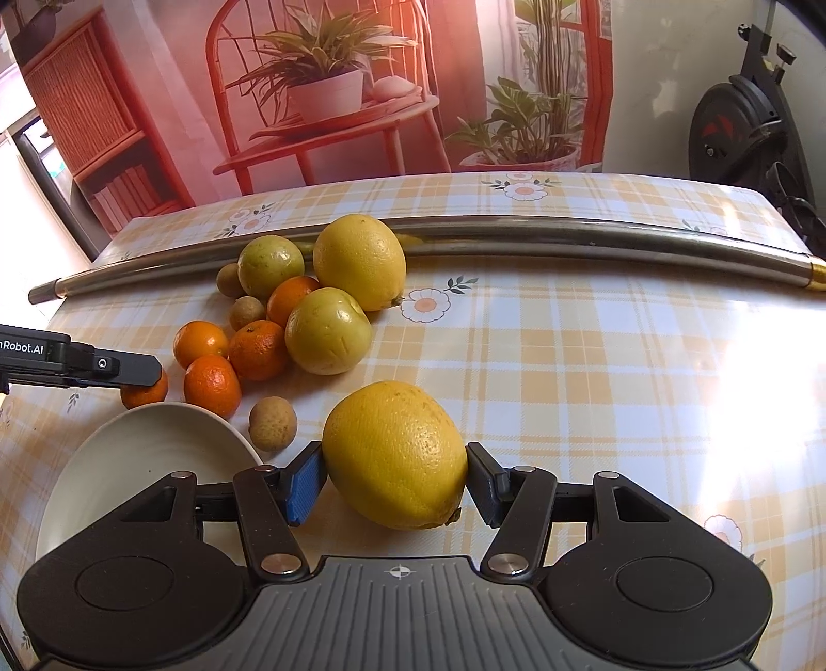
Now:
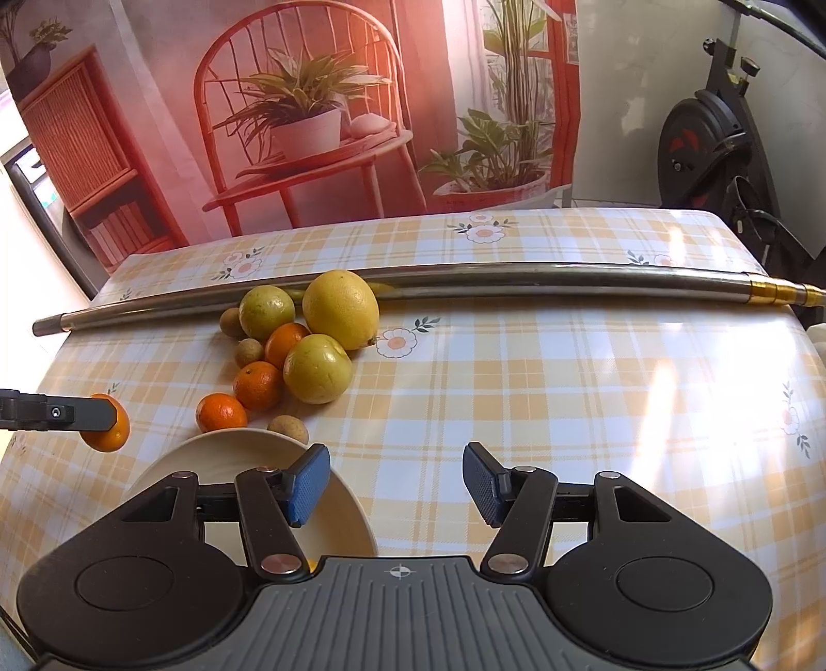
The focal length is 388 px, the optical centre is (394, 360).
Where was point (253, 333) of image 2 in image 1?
[252, 290]
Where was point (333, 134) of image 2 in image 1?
[354, 96]
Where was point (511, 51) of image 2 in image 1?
[543, 21]
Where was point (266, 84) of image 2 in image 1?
[283, 42]
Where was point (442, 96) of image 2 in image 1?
[470, 63]
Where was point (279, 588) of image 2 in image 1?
on the gripper
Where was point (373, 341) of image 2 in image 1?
[398, 301]
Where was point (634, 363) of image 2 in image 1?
[702, 343]
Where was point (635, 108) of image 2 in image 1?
[667, 90]
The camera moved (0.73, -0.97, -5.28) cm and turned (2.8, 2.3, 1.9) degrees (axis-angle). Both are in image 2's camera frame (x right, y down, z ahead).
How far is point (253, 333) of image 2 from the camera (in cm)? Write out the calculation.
Match in image 1: (252, 290)
Lens distortion: too large to triangulate
Depth by eye ≈ 29.8 cm
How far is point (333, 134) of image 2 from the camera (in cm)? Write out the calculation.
Match in image 1: (354, 96)
Lens distortion: too large to triangulate
Depth by eye ≈ 66.3 cm
